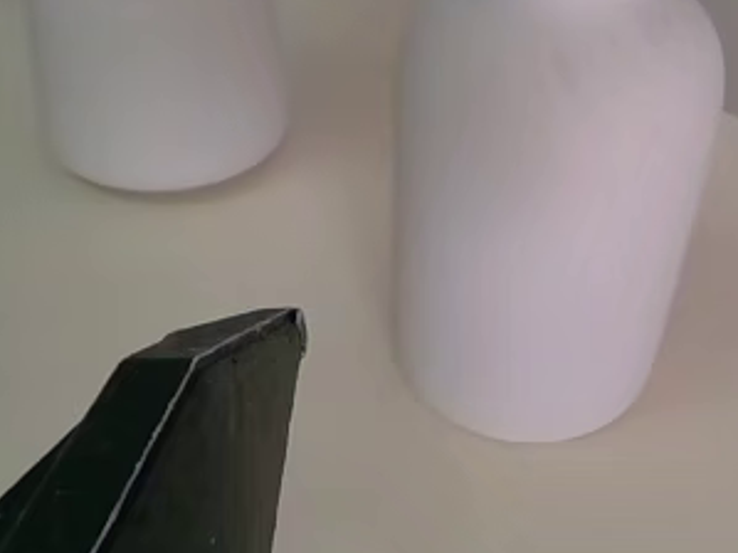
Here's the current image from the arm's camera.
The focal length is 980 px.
The surface at (554, 270) appears at a camera distance of 222 millimeters.
In camera coordinates, the surface at (166, 13) has a depth of 292 millimeters.
The estimated depth of the surface at (248, 30) from the camera is 316 millimeters.
Measured from the camera, the surface at (272, 319) is 101 millimeters away.
Of the two, the surface at (176, 433) and the surface at (477, 453), the farther is the surface at (477, 453).
From where the picture was taken, the surface at (211, 381) is about 80 millimeters away.
From the surface at (248, 30) to the surface at (554, 270) it is 145 millimeters.
